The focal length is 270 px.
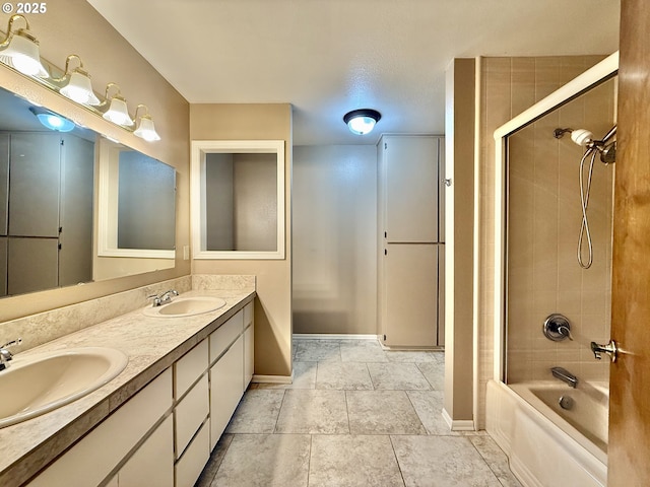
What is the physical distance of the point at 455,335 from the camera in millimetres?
1781

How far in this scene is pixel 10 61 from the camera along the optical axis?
101 centimetres

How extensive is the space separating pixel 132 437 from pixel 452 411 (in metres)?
1.82

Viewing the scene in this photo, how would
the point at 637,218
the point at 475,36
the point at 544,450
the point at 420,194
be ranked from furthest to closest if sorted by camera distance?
the point at 420,194 > the point at 475,36 > the point at 544,450 > the point at 637,218

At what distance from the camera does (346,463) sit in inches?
59.2

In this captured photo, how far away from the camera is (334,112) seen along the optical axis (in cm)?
246

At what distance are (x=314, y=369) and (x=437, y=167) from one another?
2.58 metres

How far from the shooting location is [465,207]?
178 cm

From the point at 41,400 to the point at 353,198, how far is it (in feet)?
10.1

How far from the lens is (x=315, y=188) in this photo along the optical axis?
3.43 metres

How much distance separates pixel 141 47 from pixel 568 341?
3.30 metres

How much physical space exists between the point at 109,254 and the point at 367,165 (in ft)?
9.30

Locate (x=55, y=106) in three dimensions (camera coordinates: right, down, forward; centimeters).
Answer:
(-121, -62, 119)

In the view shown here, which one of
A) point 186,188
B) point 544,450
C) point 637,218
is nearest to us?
point 637,218

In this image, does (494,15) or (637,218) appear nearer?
(637,218)

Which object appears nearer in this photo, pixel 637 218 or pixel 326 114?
pixel 637 218

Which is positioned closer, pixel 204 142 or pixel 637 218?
pixel 637 218

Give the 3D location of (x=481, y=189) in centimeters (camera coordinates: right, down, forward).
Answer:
(105, -36, 177)

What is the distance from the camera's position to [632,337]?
75 centimetres

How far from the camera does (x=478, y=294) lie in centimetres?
176

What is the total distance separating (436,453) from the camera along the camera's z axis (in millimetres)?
1591

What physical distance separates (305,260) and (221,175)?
4.64 ft

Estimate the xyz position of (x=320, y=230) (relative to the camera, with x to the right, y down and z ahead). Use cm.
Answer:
(-6, -16, 344)
